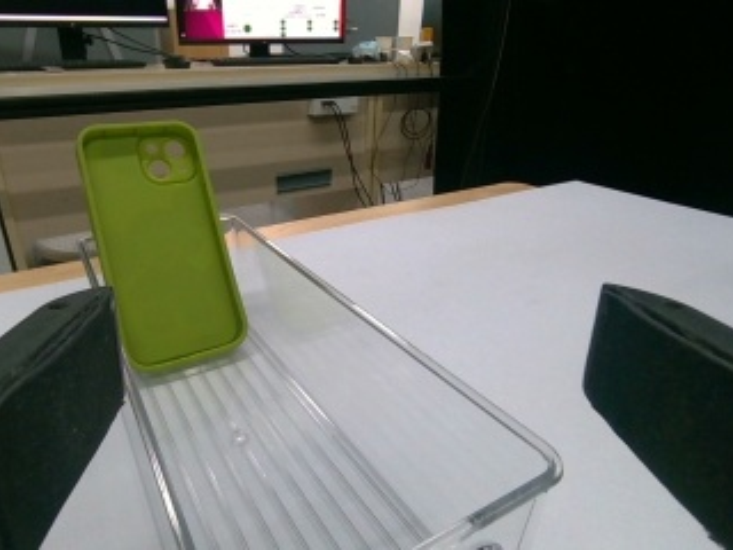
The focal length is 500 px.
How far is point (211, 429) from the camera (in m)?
0.25
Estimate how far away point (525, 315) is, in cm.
35.5
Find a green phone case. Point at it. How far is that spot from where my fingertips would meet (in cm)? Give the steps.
Where the fingertips would meet: at (341, 306), depth ≈ 11.4 cm
Green phone case: at (159, 246), depth ≈ 30.8 cm
Ahead = object depth − fingertip depth = 30.8 − 11.4 = 19.4 cm
Right of the fingertips ≈ -9.7 cm
Down from the fingertips ≈ -2.5 cm
Distance = √(ahead² + right² + down²) = √(19.4² + (-9.7)² + (-2.5)²) = 21.8 cm
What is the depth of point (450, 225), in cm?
53.2
